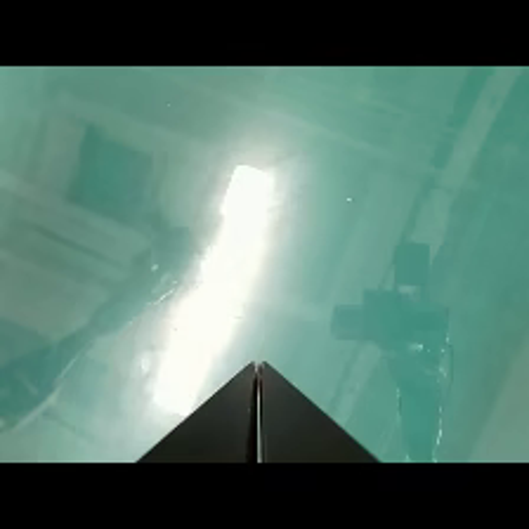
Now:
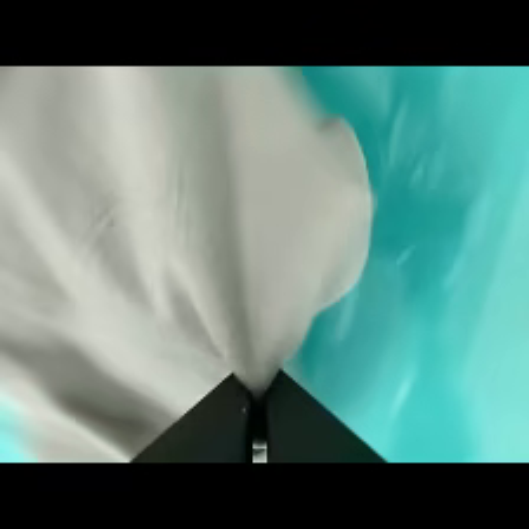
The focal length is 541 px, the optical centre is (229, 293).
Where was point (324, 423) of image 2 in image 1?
on the gripper
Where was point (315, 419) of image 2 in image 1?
on the gripper
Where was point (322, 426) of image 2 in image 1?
on the gripper
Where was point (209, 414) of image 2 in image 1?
on the gripper
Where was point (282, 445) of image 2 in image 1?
on the gripper
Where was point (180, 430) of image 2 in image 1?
on the gripper
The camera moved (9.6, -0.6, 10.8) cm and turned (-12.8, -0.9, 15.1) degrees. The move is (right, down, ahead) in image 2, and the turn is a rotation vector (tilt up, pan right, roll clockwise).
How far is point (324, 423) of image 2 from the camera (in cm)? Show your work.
Same point in image 1: it moves with the camera, so can't triangulate
Estimated depth ≈ 12.3 cm
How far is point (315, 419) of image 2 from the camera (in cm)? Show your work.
Same point in image 1: it moves with the camera, so can't triangulate
Estimated depth ≈ 12.5 cm
